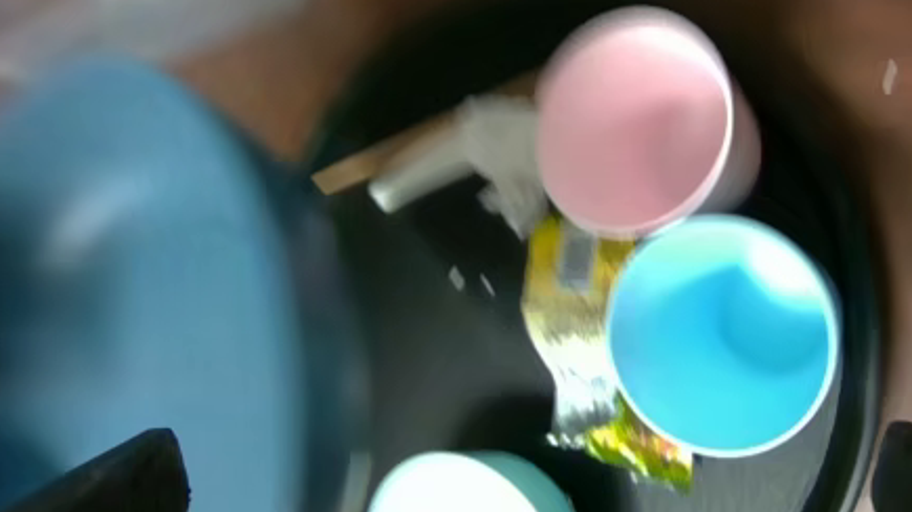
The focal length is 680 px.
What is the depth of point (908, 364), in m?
0.267
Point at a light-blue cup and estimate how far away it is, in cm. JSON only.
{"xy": [724, 303], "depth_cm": 29.7}
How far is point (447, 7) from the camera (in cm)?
37.9
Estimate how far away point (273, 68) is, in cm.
48.4
